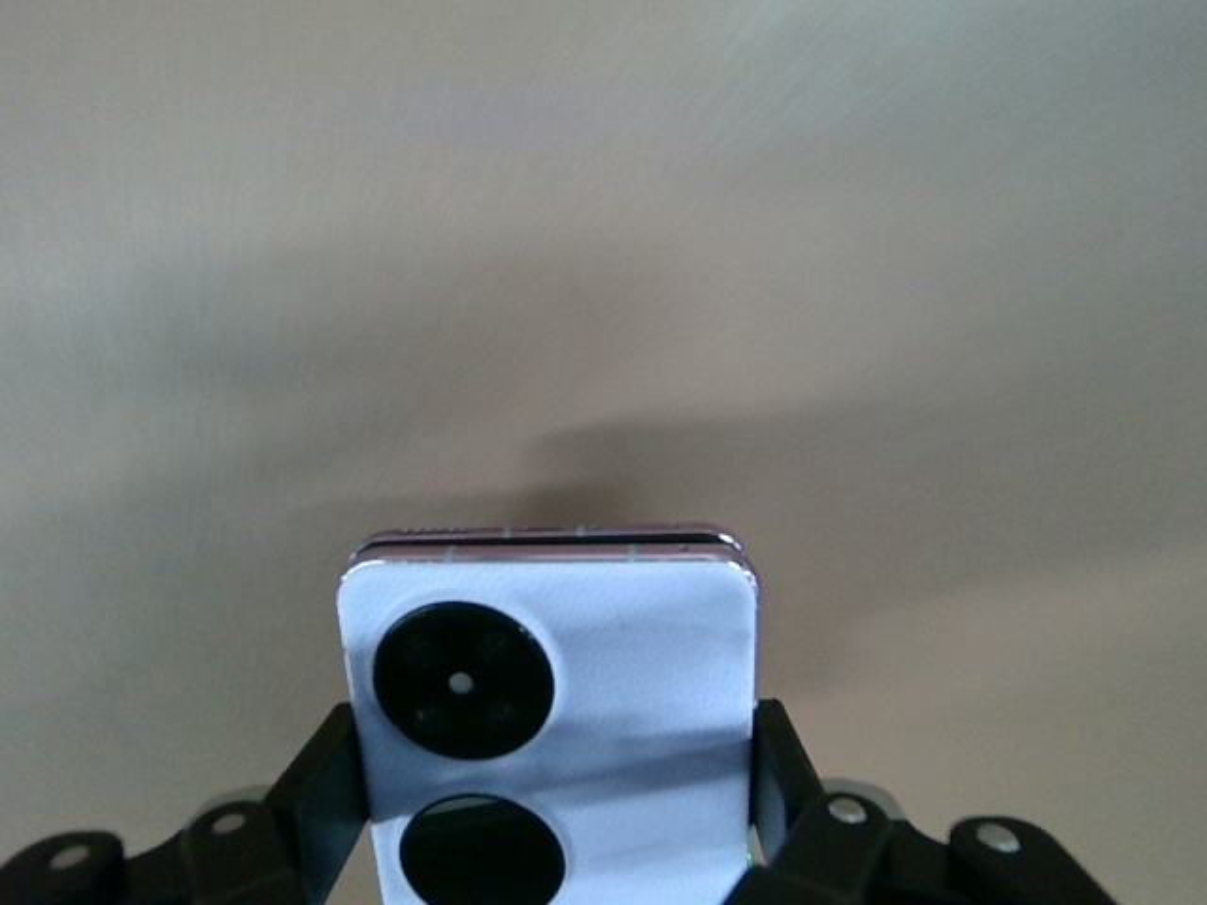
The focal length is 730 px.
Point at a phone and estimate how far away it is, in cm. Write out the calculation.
Pixel: (551, 679)
Opposite edges: (355, 714), (751, 714)
Apparent span = 751 - 355 = 396 px
Actual span: about 7.2 cm
Distance from the camera = focal length * actual span / apparent span = 730 * 7.2 / 396 = 13.3 cm
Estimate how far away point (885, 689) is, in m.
0.207
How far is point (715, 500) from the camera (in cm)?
18.5
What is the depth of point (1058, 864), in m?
0.094
